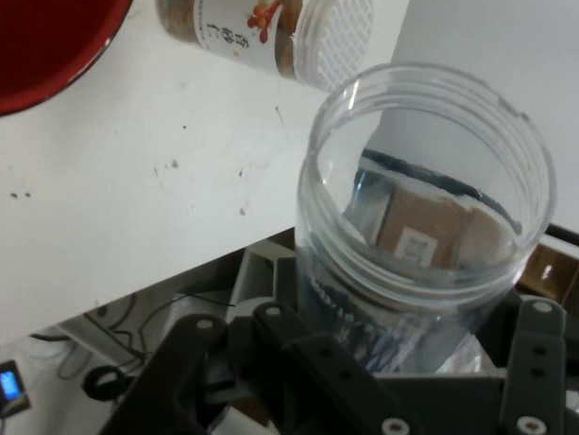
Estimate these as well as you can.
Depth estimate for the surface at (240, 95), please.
47.4 centimeters
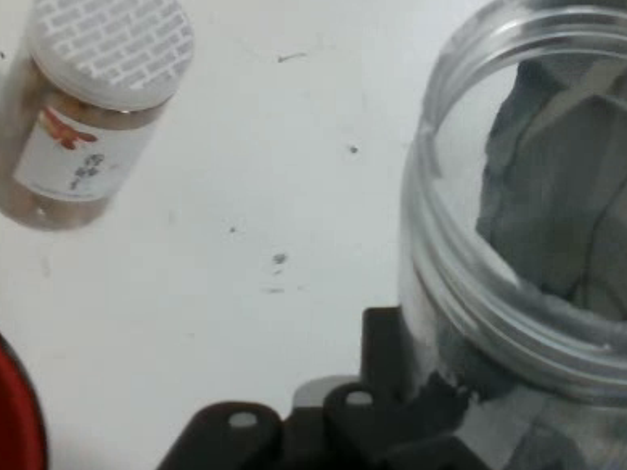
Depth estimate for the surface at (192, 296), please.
48.9 centimeters
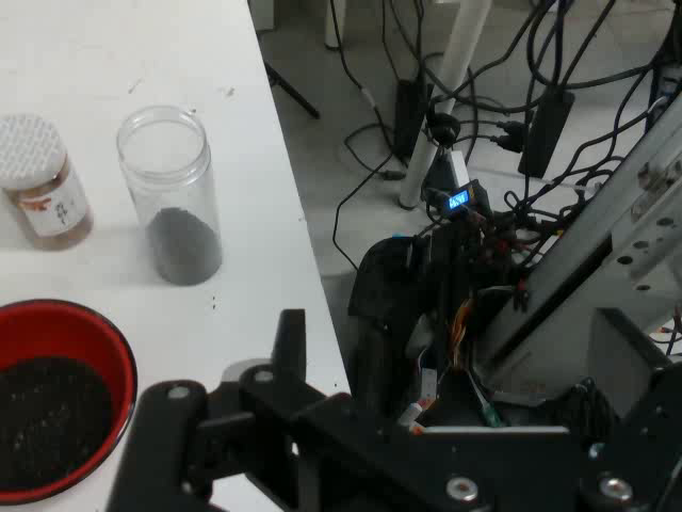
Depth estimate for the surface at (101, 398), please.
52.3 centimeters
